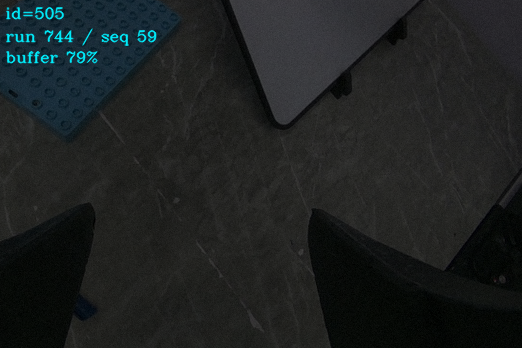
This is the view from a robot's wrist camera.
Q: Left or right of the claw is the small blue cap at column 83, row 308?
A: left
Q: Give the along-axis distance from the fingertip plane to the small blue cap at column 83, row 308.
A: 2.6 cm
